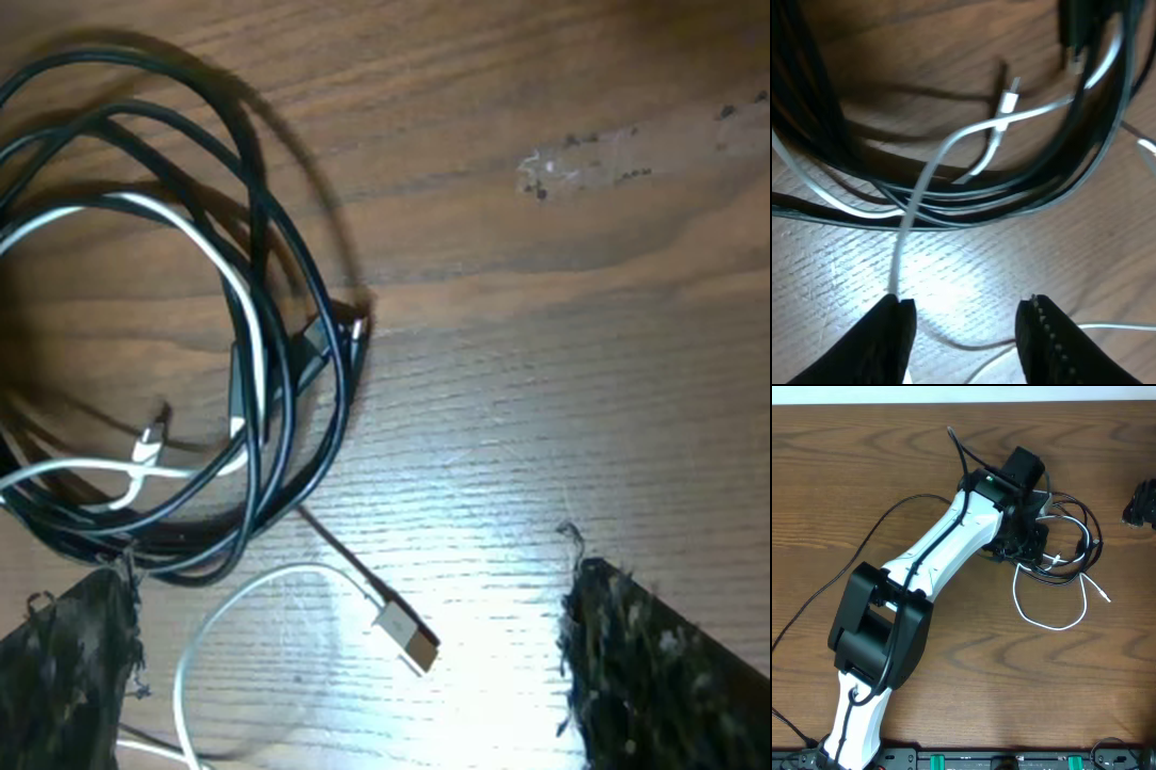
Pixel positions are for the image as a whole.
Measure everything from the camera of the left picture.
For the fingers to line up with the white plug @ (402, 632), the hand should shift 2.4 centimeters to the right.
In the pointing direction, the distance still to close between the jaws and the white plug @ (402, 632) is 12.7 centimeters.
